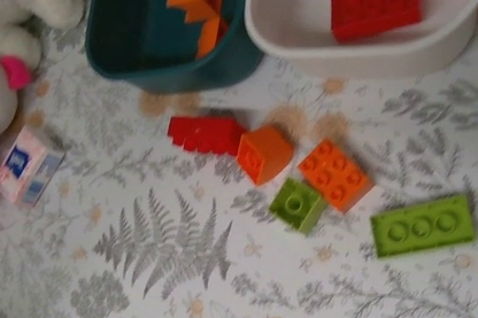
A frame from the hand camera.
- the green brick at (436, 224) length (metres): 0.064
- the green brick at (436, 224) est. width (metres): 0.030
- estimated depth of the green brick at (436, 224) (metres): 0.296
